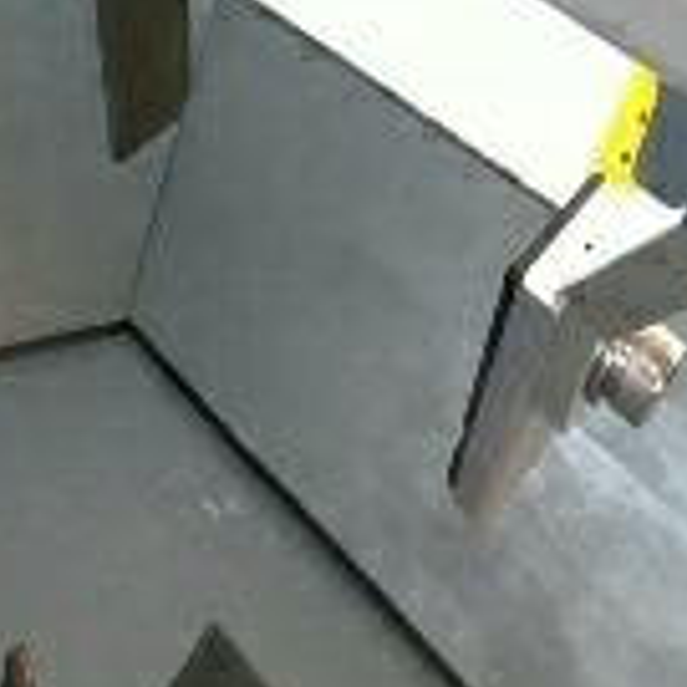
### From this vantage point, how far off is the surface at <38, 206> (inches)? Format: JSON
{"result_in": 18}

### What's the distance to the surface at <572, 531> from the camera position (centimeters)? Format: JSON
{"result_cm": 41}

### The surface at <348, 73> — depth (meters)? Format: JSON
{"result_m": 0.55}

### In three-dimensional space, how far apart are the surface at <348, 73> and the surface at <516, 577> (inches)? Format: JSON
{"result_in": 11}

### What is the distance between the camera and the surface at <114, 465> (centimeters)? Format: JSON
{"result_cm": 42}

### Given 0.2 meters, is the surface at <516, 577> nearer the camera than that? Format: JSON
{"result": false}

